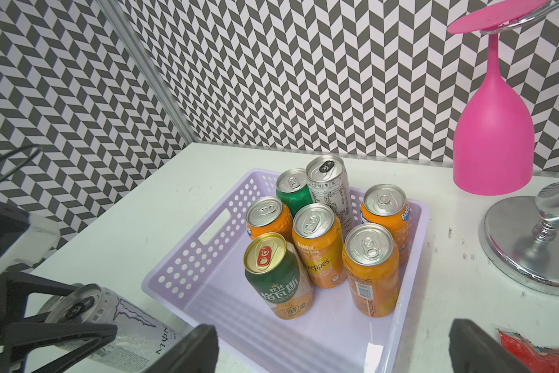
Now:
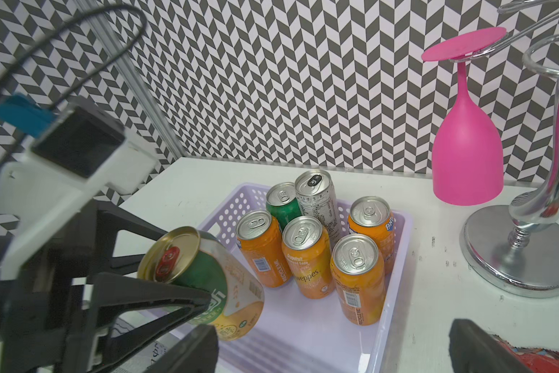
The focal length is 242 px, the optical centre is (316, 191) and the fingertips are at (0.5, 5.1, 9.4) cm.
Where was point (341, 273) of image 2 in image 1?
[354, 264]
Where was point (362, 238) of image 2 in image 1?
[376, 228]
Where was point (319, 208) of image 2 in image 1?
[331, 195]
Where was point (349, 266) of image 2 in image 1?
[362, 256]
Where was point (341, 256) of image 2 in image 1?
[354, 246]
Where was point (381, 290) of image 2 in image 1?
[395, 283]
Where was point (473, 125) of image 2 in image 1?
[502, 107]
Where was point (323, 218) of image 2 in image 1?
[335, 206]
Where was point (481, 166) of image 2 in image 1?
[509, 153]
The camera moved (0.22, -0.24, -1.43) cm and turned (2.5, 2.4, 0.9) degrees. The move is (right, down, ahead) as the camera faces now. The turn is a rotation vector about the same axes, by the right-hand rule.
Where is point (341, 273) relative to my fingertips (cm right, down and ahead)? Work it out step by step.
Same point in image 1: (354, 264)
Lens distortion: small
Without the rotation = (354, 264) rotated by (-2.5, -2.4, -0.9) degrees = (345, 275)
Shift in x = 345 - 341 = 4 px, too small to triangulate
Depth by eye: about 27.2 cm
Right of the camera: about 2.9 cm
Down from the camera: about 8.6 cm
From the fingertips = (right, down, depth) - fingertips = (2.9, 8.6, 27.2) - (0.5, 5.1, 9.4) = (2.4, 3.5, 17.8) cm
Would the fingertips close on that exact spot? no
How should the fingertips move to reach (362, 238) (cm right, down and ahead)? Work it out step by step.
Same point in image 1: (376, 228)
Lens distortion: small
Without the rotation = (376, 228) rotated by (-2.5, -2.4, -0.9) degrees = (366, 238)
Shift in x = 366 - 362 = 4 px, too small to triangulate
Depth by eye: about 29.5 cm
Right of the camera: about 5.6 cm
Down from the camera: about 5.4 cm
From the fingertips = (right, down, depth) - fingertips = (5.6, 5.4, 29.5) - (0.5, 5.1, 9.4) = (5.1, 0.3, 20.1) cm
Would the fingertips close on that exact spot? no
